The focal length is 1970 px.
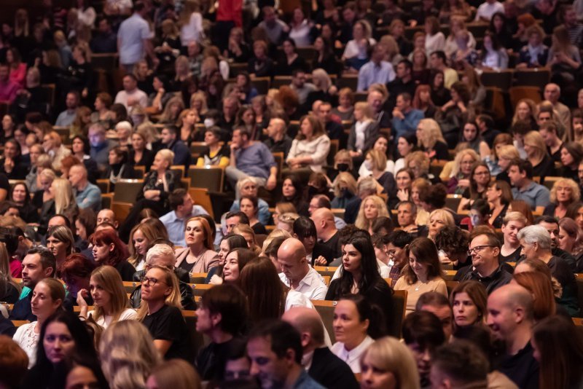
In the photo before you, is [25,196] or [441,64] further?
[441,64]

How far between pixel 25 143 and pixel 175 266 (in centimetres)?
798

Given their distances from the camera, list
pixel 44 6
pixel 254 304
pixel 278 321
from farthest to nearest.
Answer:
1. pixel 44 6
2. pixel 254 304
3. pixel 278 321

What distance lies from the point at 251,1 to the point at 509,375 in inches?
692

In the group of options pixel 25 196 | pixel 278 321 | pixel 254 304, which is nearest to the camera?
pixel 278 321

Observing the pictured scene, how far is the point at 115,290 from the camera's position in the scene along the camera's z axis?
9389 mm

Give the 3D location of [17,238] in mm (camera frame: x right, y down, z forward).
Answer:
(-1787, 287, 12853)

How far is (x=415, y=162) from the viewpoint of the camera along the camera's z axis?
1627cm

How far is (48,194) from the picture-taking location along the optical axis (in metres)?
16.9

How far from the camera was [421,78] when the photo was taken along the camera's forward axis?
65.1 ft

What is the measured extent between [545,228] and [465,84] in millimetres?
8011

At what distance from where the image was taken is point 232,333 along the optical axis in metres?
7.61

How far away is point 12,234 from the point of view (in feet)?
42.4

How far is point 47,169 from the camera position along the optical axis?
17.1 m

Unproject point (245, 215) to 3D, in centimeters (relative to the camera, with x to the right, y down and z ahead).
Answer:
(-31, 14, 1351)

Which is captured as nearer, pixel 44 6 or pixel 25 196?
pixel 25 196

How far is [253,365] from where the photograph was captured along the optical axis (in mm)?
6589

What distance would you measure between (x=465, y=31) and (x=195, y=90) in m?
2.91

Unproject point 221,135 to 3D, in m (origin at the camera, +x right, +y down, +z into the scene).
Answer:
(-0.64, -0.54, 18.08)

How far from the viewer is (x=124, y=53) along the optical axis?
74.5 ft

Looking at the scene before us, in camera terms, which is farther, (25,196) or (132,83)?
(132,83)

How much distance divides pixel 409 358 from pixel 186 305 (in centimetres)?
354

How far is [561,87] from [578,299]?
30.9ft
